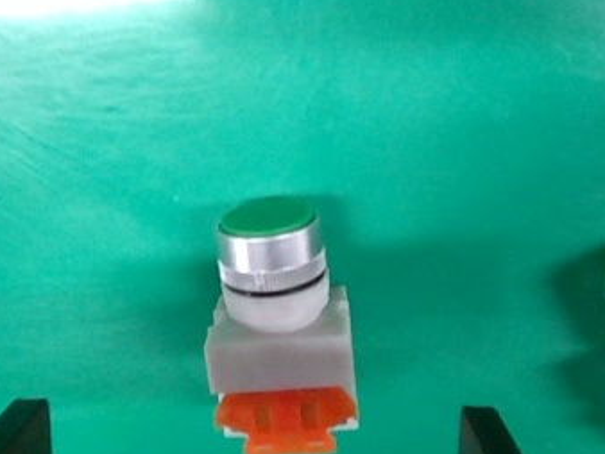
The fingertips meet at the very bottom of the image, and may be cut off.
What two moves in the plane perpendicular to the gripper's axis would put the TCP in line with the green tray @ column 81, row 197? It's 2.0 in to the left and 2.2 in up in the gripper's frame.
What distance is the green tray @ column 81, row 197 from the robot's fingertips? I'd put it at 3.3 in.
